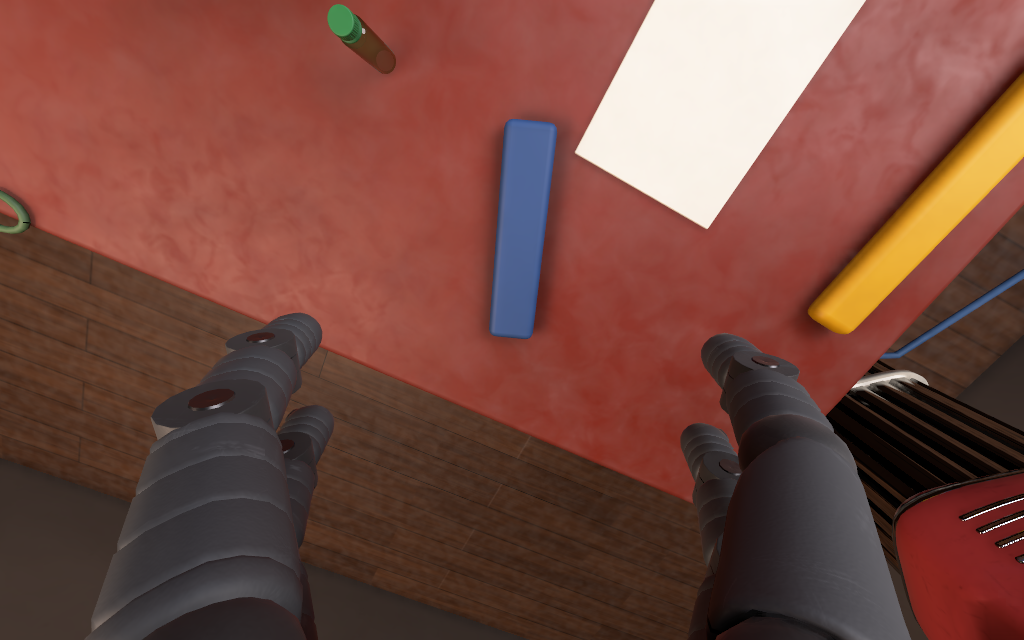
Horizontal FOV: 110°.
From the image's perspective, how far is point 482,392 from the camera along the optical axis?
45.6cm

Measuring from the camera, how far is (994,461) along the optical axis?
52.3 centimetres

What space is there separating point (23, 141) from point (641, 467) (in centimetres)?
78.3

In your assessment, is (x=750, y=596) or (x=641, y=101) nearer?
(x=750, y=596)

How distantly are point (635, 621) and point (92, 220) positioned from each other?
2288mm

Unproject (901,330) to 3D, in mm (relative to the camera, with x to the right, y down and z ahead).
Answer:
(441, 12, 411)

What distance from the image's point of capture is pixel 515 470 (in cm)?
143.8

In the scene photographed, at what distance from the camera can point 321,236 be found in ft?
1.297

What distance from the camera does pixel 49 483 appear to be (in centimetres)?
149.9

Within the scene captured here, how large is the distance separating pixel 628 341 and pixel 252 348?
39.1 centimetres

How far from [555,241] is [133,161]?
445 mm

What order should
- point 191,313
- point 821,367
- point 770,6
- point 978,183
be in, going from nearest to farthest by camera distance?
1. point 770,6
2. point 978,183
3. point 821,367
4. point 191,313

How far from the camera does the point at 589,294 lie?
0.408 m

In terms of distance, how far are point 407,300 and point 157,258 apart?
0.284m

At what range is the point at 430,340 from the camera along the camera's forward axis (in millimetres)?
434

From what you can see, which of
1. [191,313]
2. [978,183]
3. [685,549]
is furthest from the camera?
[685,549]

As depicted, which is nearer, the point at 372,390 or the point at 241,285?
the point at 241,285

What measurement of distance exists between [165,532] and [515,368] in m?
0.403

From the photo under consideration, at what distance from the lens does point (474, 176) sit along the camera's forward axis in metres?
0.369

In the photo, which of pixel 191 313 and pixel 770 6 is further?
pixel 191 313

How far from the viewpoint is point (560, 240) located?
389 mm

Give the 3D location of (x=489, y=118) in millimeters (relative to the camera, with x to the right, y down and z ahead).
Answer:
(-22, -195, 351)

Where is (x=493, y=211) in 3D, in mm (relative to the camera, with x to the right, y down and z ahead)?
(-19, -114, 381)
